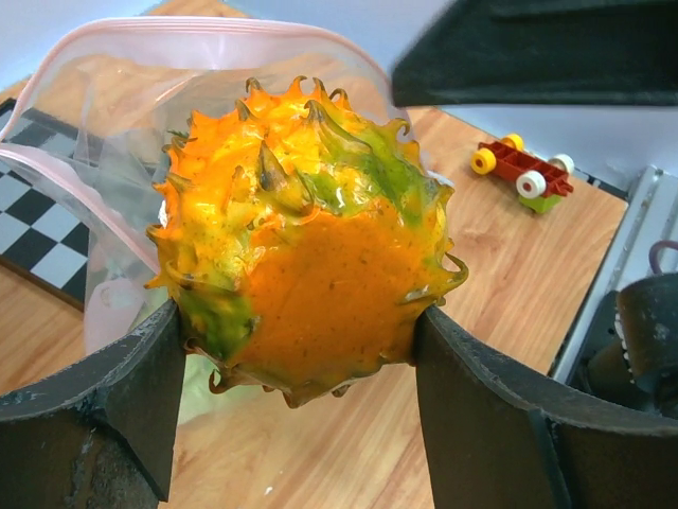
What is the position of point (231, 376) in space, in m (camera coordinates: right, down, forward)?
(-0.030, 0.034, 0.124)

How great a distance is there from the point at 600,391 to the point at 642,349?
0.093m

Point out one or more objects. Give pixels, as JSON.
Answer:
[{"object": "zipper", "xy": [65, 175]}]

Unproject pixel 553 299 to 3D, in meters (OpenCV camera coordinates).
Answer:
(0.212, 0.045, 0.467)

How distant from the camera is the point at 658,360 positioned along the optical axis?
0.994 feet

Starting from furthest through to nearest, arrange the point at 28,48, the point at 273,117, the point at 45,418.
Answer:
the point at 28,48 > the point at 273,117 > the point at 45,418

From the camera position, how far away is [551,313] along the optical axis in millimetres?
458

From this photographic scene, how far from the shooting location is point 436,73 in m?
0.135

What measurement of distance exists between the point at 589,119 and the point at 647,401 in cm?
37.2

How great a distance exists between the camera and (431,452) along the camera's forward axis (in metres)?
0.129

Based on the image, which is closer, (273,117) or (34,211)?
(273,117)

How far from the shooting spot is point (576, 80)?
125 mm

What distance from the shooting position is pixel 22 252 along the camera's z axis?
393 mm

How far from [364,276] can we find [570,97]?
73 millimetres

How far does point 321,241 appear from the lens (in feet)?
0.359

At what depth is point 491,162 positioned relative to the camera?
524 millimetres

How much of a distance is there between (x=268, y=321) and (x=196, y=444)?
29.5cm
